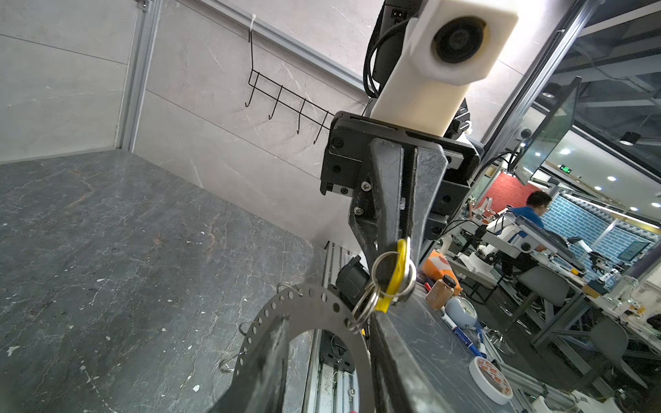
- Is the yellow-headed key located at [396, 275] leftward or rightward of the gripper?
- right
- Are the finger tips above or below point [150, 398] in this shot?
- above
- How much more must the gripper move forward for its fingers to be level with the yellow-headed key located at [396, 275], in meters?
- 0.011 m
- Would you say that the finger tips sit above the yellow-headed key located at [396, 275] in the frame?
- no
